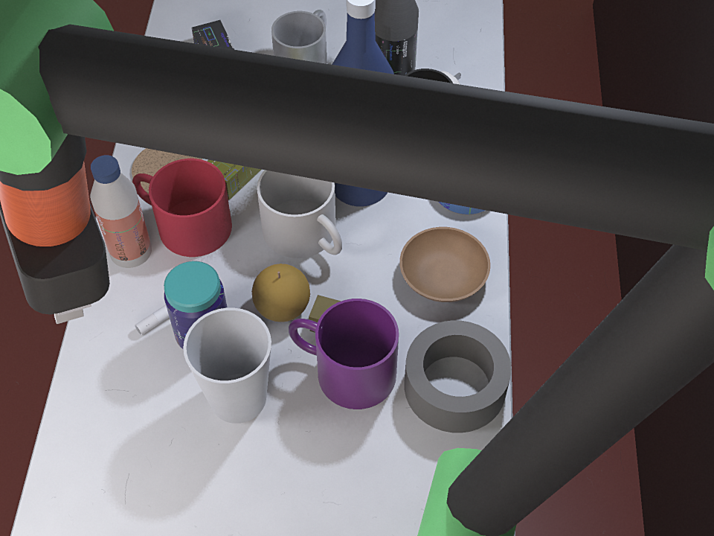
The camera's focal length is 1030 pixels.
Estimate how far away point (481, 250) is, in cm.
121.9
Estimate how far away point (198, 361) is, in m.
1.081
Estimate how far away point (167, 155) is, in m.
1.331
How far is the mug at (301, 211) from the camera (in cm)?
119.3
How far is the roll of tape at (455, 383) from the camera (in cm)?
112.2
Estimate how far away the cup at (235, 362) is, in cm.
104.2
